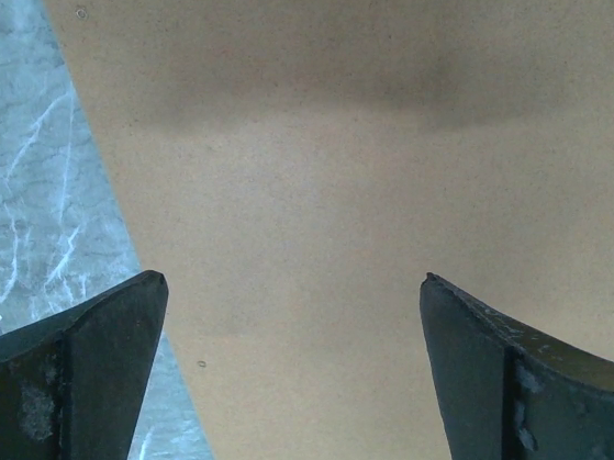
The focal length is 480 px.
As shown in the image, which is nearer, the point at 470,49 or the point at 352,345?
the point at 470,49

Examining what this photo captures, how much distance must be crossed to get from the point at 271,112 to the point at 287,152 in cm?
1.8

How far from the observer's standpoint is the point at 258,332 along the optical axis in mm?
255

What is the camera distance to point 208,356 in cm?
26.5

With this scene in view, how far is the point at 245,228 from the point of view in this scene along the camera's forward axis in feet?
0.731

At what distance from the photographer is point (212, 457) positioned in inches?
12.35

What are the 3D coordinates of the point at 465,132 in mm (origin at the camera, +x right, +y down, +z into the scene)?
(66, -41, 196)

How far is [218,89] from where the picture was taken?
7.44 inches

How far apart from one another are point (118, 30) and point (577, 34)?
0.567 ft

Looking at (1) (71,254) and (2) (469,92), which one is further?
(1) (71,254)

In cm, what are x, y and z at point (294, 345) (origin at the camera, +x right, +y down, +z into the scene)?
(-0.7, 6.3, 25.9)

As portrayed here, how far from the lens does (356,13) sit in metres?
0.172

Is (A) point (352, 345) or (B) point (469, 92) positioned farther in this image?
(A) point (352, 345)

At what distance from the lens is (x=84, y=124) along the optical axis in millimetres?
199

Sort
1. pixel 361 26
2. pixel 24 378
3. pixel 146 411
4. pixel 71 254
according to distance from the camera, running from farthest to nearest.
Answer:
1. pixel 146 411
2. pixel 71 254
3. pixel 361 26
4. pixel 24 378

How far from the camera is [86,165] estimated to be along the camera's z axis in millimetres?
209

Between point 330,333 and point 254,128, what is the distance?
118 mm

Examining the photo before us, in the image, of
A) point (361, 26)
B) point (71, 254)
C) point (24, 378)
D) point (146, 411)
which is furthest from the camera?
point (146, 411)

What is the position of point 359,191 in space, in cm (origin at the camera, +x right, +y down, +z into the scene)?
(2.3, -1.7, 21.1)

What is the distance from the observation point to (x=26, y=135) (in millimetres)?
202

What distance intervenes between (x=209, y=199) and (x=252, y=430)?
16.1cm

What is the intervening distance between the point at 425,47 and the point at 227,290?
14.6 cm

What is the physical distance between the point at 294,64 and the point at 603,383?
0.152 metres
